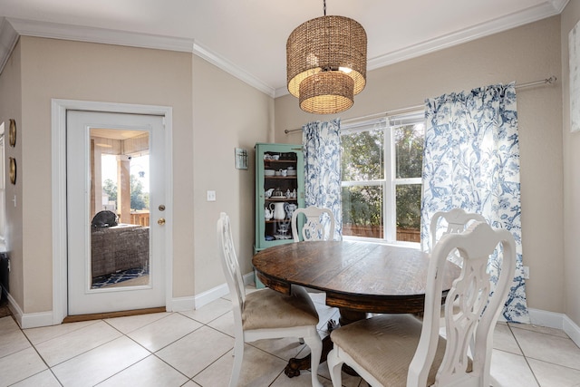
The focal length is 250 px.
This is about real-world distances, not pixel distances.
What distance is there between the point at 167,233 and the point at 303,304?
1702mm

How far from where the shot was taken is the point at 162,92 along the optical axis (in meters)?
2.61

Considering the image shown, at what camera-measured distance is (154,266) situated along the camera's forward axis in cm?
263

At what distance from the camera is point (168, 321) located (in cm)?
239

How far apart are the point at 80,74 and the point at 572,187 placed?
14.5 ft

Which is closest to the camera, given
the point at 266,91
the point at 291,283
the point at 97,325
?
the point at 291,283

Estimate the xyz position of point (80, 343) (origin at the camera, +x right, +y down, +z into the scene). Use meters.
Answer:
(-1.69, 1.21, 2.03)

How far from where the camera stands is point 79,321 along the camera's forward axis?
2385 millimetres

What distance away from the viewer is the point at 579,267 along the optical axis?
1.92m

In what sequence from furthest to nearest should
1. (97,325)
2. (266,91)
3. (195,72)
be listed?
(266,91), (195,72), (97,325)

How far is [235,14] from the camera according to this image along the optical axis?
7.37 feet

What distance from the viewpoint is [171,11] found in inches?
85.7

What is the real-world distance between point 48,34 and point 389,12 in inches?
122

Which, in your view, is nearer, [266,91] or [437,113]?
[437,113]

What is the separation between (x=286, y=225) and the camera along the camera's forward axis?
354cm

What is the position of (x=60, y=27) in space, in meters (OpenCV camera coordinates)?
(-2.10, -1.52, 2.29)

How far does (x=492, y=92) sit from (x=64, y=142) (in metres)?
4.05

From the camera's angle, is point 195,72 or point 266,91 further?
point 266,91

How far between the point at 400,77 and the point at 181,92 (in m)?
2.44

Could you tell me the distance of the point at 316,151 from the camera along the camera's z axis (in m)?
3.36

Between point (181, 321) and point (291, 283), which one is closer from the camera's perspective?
point (291, 283)

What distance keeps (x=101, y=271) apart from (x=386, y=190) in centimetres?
323

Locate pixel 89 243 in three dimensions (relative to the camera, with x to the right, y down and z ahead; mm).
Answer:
(-1989, 494, 2486)
